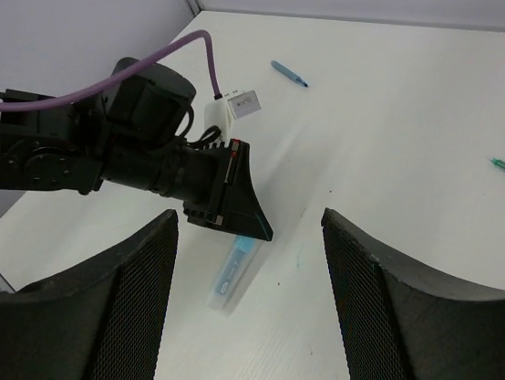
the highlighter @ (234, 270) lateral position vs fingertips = Left 2.1 centimetres
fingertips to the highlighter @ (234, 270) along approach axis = 11.2 centimetres
